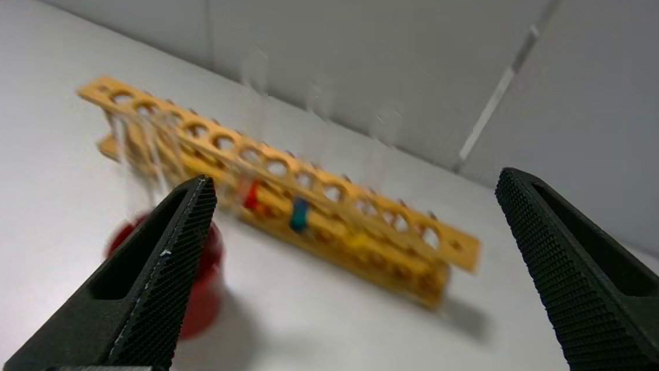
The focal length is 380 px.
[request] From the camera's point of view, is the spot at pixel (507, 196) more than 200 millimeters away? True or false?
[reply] false
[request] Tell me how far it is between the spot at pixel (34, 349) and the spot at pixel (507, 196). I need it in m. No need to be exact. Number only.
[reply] 0.12
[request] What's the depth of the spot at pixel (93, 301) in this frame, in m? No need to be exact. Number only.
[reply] 0.08
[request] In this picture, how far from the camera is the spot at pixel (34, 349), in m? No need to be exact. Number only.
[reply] 0.07
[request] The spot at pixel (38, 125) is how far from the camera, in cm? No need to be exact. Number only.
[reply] 45
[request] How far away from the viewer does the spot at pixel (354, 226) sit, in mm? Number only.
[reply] 401
